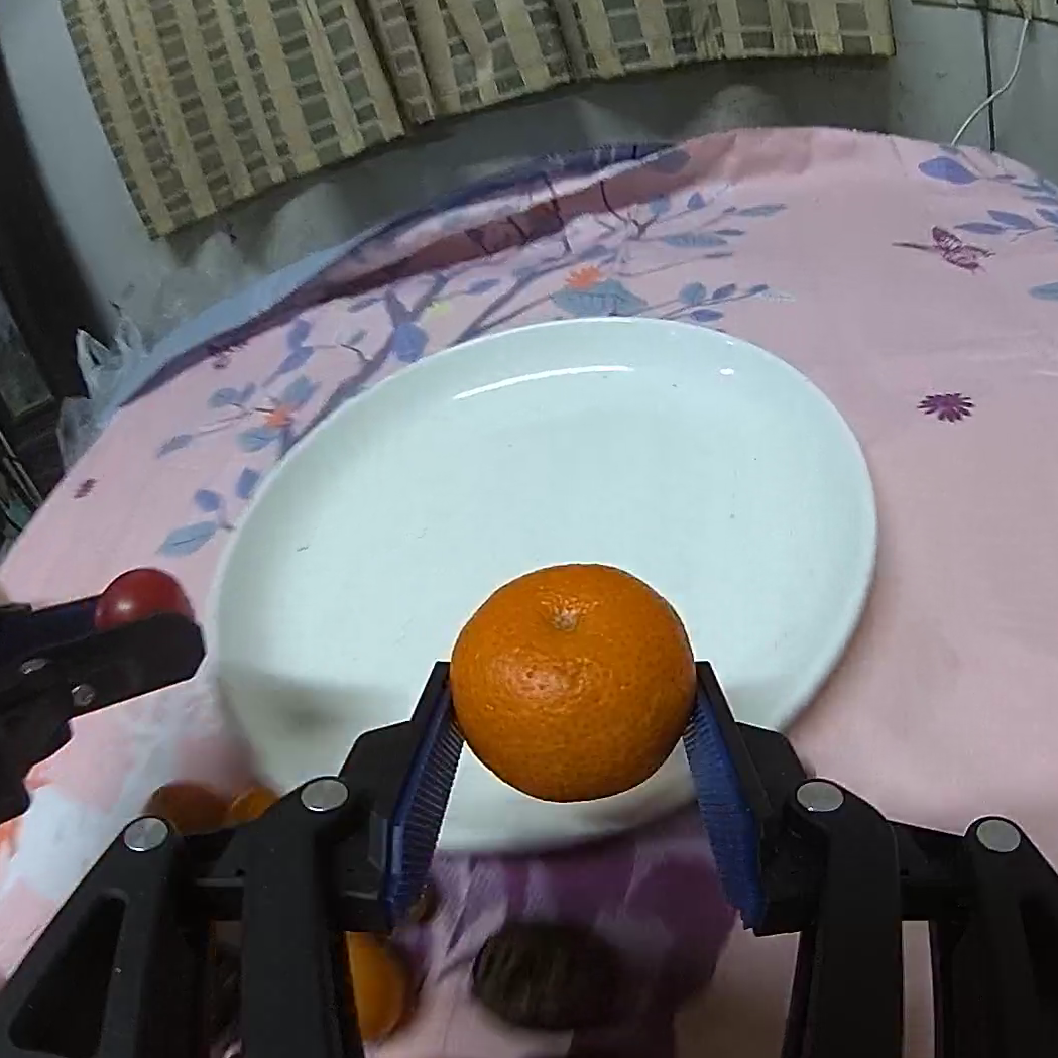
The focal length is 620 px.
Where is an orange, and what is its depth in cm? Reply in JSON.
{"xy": [573, 670], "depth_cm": 10.0}
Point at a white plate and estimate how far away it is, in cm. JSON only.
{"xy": [663, 451], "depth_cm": 26.2}
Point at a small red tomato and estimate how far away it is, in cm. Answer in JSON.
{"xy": [142, 592], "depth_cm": 13.8}
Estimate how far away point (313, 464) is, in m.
0.285
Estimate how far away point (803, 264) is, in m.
0.364
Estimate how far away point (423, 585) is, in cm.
24.2
